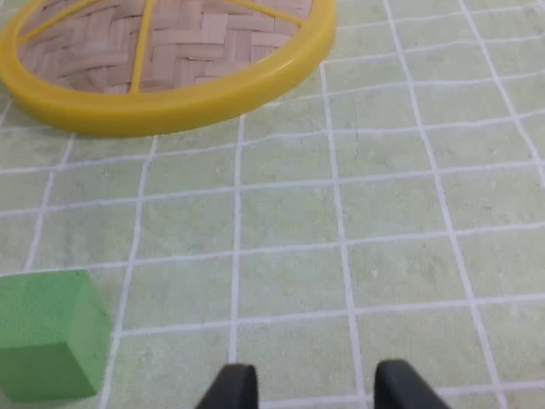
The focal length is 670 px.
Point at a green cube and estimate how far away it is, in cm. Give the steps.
Position in the image: (41, 346)
Opposite edges: (36, 273), (48, 400)
Size in pixels = √((48 − 36)² + (400 − 273)²) = 128 px
Physical size ≈ 4.8 cm
Distance from the camera = focal length × physical size ÷ size in pixels = 670 × 4.8 ÷ 128 = 25.1 cm
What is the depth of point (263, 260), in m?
0.301
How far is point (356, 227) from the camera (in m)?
0.310
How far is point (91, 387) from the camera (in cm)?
25.6
